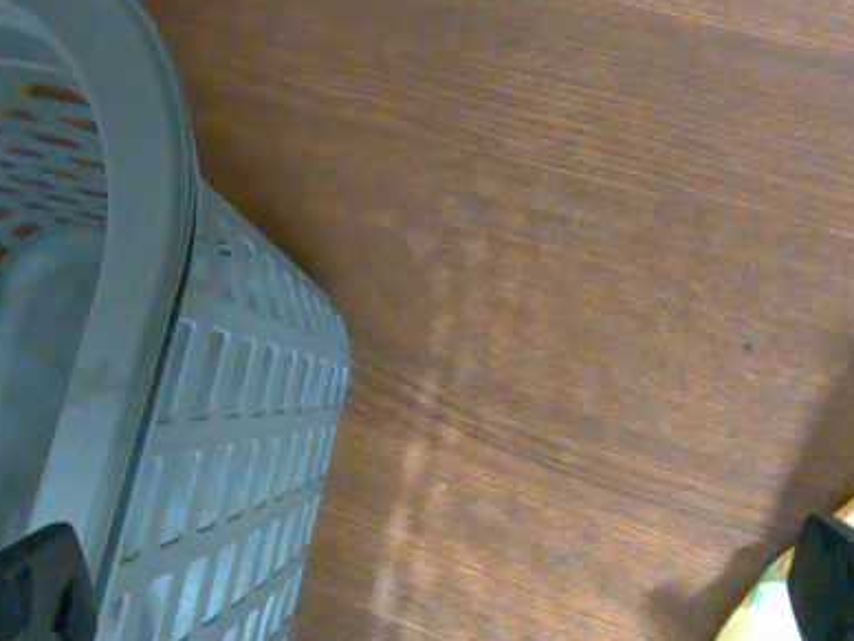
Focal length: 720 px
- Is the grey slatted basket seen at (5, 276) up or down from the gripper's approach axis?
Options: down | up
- down
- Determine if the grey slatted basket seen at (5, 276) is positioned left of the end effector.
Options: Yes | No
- Yes
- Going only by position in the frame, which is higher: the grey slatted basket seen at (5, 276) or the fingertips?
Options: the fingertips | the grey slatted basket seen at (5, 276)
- the grey slatted basket seen at (5, 276)
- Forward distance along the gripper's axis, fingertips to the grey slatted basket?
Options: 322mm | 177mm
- 322mm
